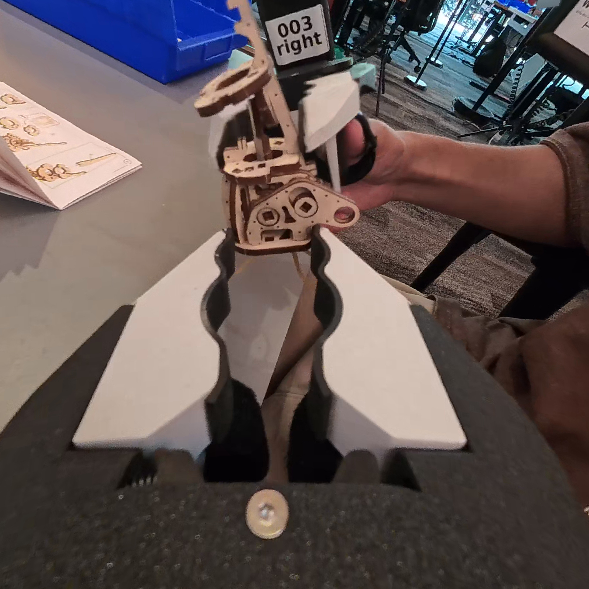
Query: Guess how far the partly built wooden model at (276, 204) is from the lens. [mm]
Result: 134
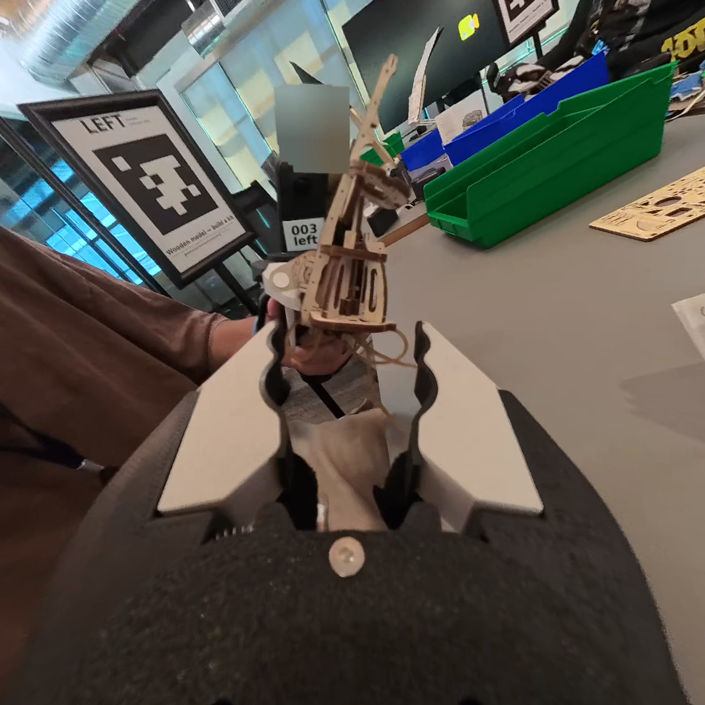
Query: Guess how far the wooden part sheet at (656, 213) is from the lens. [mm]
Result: 325
